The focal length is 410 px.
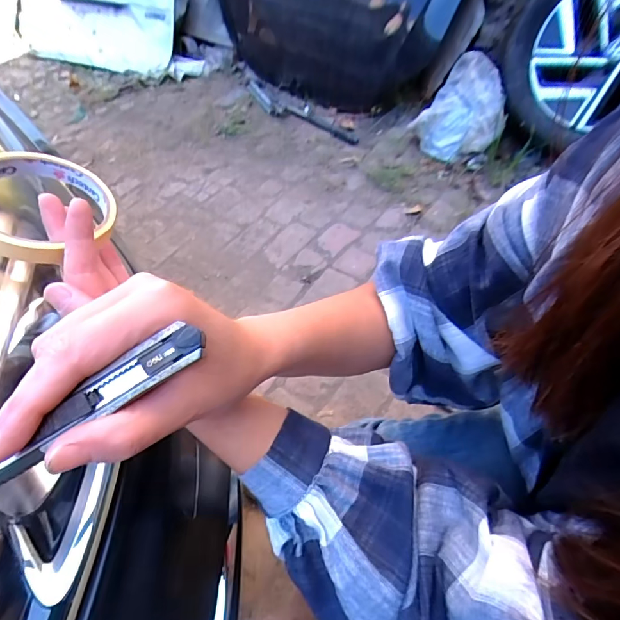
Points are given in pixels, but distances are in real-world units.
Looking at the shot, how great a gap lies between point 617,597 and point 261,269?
1142mm

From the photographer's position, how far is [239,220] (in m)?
1.399

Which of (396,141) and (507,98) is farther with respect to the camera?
(396,141)

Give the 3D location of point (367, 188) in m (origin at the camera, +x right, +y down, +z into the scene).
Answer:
(0.204, -0.427, 1.446)

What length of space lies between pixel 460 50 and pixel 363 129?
19.26 inches

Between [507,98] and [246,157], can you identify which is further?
[246,157]

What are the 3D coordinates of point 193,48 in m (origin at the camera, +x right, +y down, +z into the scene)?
(-0.694, -1.559, 2.454)

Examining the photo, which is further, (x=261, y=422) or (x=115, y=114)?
(x=115, y=114)

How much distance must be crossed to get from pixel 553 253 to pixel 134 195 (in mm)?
1581

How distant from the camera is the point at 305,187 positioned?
150.3 centimetres

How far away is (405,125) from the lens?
1702 mm

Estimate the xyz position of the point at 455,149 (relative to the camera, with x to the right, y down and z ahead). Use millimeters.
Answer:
(505, -558, 1430)

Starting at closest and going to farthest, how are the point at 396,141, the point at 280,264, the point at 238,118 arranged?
the point at 280,264, the point at 396,141, the point at 238,118

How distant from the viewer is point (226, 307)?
118.9 cm

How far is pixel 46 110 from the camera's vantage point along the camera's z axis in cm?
202.1

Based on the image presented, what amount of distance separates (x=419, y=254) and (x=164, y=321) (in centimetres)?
24.6

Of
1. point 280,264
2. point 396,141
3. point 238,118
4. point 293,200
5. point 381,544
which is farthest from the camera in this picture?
point 238,118

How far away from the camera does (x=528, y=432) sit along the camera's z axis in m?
0.323

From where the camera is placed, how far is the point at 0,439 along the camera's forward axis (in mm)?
154

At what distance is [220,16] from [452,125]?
1.682 metres

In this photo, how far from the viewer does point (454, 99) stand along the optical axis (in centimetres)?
146.5

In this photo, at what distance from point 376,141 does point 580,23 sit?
70.8 cm

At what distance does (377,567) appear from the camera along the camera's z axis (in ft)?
0.884
